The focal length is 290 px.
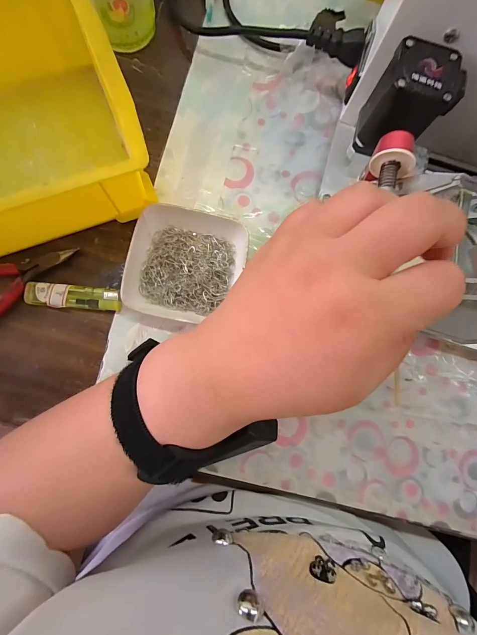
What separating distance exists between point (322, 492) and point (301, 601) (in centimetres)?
11.0

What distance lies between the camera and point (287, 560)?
18.1 cm

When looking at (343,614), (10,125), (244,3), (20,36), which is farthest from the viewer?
(244,3)

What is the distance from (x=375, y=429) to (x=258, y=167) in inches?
10.75

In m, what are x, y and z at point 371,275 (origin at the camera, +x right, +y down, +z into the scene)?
(0.050, -0.016, 0.111)

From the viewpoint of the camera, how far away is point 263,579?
0.164m

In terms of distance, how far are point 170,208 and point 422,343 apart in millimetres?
266

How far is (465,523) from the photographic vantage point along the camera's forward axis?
26.2 cm

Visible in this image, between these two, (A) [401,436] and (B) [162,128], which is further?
(B) [162,128]

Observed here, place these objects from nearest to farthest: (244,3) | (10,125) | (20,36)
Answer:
(20,36), (10,125), (244,3)

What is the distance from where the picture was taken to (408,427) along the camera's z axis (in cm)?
26.8

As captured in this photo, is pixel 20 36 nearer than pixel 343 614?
No

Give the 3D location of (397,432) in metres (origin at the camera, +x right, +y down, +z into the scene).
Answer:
(0.145, 0.104, 0.268)

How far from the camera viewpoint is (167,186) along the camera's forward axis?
0.283 metres

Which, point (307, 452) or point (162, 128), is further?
point (162, 128)

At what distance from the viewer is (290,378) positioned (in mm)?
123

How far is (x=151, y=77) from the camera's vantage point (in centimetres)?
30.0

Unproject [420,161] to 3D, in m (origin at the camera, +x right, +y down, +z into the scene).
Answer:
(0.100, -0.086, 0.163)

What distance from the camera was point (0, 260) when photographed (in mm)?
260

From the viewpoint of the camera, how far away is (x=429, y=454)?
26.6cm

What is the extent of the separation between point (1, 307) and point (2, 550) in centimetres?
17.6

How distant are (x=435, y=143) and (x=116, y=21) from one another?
31.4 centimetres

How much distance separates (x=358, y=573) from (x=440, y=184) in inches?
9.01
